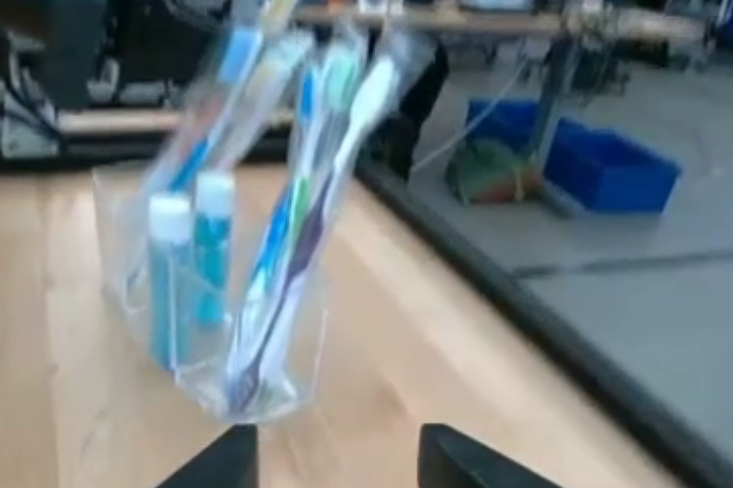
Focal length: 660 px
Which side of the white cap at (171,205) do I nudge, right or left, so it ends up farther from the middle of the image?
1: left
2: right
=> 2
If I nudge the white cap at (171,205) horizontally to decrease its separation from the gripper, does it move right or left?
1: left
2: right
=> 2
